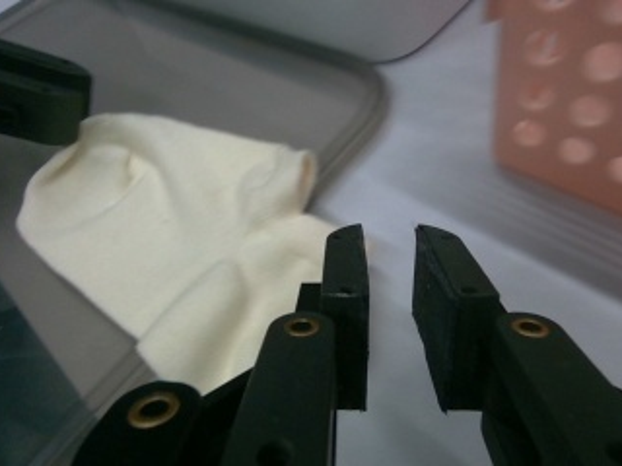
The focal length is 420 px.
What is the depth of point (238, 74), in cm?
21.8
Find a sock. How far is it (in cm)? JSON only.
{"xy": [183, 241], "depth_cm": 15.0}
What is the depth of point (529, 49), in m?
0.110
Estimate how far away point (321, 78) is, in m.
0.201
